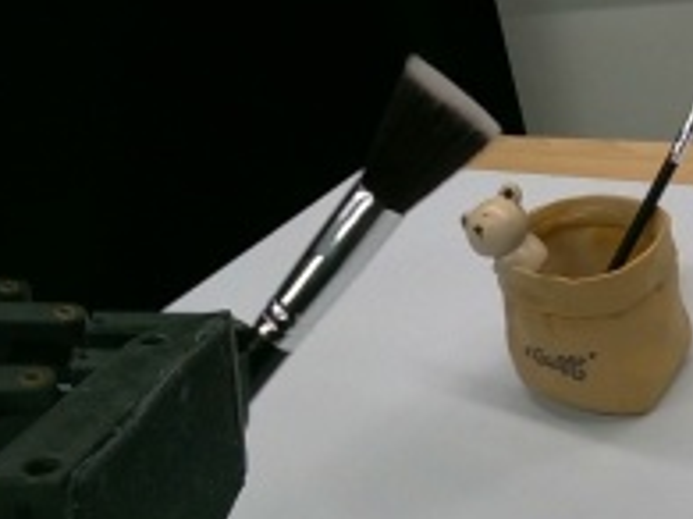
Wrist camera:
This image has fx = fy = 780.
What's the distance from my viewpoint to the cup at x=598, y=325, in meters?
0.303 m
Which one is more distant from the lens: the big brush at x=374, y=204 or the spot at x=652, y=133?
the spot at x=652, y=133
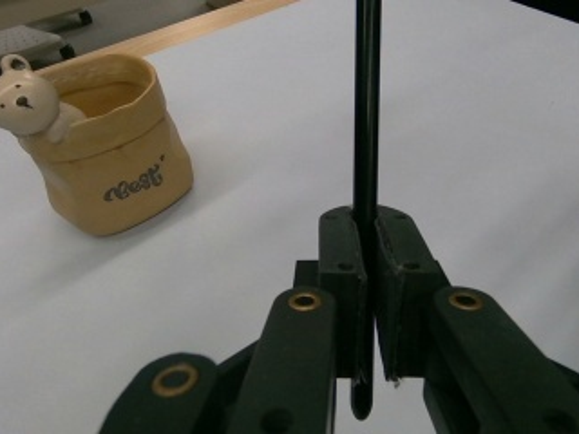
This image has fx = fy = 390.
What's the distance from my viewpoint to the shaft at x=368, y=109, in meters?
0.081 m
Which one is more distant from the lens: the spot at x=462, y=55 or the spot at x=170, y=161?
the spot at x=462, y=55
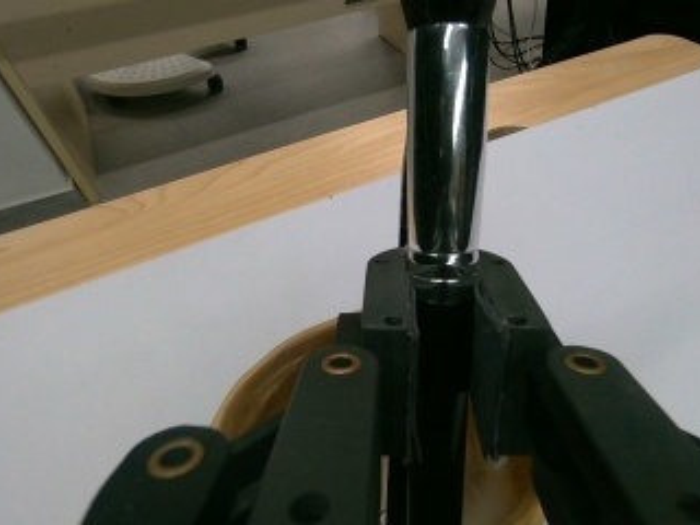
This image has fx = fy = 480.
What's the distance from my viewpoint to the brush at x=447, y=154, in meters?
0.089 m
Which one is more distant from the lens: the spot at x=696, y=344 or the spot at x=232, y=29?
the spot at x=232, y=29
